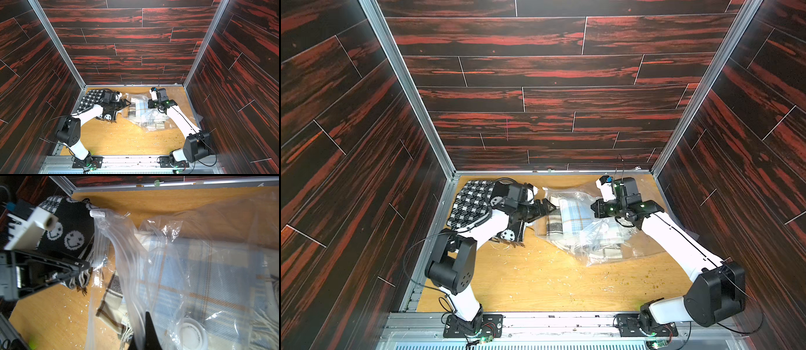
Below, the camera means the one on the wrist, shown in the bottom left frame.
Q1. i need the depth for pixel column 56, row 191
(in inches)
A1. 22.2 in

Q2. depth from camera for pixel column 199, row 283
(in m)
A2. 0.209 m

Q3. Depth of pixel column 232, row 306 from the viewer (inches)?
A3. 7.3 in

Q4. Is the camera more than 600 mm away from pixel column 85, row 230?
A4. Nope

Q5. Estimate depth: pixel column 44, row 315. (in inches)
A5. 15.7 in

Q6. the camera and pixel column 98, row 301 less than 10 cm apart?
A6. Nope

